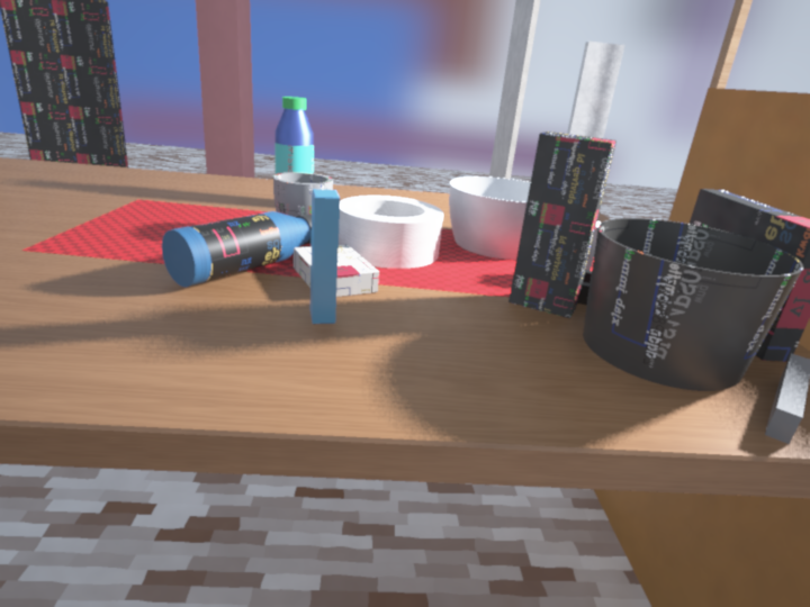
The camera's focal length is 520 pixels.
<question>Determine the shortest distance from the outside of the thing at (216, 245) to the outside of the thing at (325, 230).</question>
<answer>0.084 meters</answer>
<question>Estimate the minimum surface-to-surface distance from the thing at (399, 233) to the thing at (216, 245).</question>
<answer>0.020 meters</answer>
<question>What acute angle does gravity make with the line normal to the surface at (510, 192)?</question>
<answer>85°</answer>
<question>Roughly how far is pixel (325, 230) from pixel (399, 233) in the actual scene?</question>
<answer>0.154 meters</answer>
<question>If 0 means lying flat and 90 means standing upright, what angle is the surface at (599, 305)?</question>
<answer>85°</answer>
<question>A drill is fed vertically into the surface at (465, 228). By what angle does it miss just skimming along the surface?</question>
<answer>15°</answer>
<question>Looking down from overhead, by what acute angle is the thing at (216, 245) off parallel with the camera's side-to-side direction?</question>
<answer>53°</answer>
